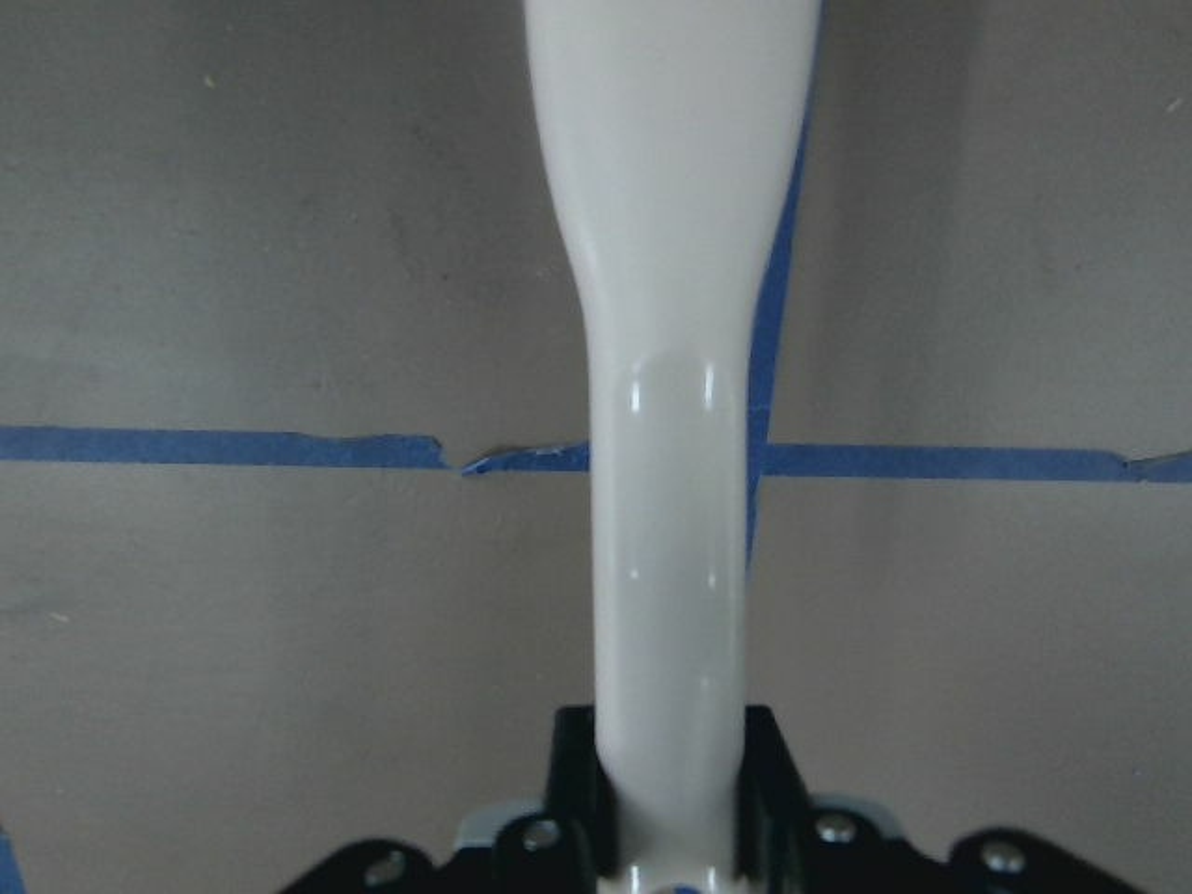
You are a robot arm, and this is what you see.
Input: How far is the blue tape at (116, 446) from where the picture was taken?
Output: 23.3 cm.
